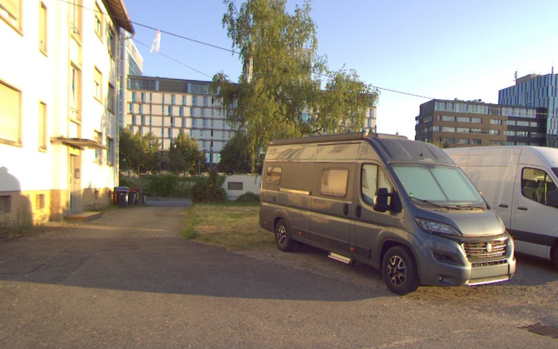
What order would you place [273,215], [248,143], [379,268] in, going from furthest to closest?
1. [248,143]
2. [273,215]
3. [379,268]

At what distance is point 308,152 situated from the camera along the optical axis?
9.00 m

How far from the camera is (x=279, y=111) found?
80.0 feet

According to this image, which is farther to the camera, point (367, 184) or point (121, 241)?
point (121, 241)

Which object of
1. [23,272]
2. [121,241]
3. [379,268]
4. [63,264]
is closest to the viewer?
[23,272]

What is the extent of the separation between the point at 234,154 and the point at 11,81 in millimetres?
65305

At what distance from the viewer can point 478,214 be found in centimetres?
633

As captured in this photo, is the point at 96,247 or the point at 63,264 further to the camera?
the point at 96,247

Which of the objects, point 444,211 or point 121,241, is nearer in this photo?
point 444,211

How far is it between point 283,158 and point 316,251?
2.18 m

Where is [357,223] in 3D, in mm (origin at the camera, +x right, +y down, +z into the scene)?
(1384, 817, 7389)

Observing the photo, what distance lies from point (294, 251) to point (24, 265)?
4864 millimetres

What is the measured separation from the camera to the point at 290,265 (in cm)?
801

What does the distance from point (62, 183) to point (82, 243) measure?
6.71 m

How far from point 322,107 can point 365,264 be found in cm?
1659

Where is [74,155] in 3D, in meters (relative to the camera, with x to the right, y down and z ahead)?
(-7.40, -0.63, 16.60)

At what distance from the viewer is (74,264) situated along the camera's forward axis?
703cm

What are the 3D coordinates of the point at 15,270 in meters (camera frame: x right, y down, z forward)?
(-3.63, 1.29, 6.31)

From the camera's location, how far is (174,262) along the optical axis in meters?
7.55

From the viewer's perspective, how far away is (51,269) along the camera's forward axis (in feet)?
21.7

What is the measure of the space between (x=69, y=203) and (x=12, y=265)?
10500 mm

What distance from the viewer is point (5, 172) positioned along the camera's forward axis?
37.0ft

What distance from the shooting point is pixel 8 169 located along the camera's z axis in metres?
11.5
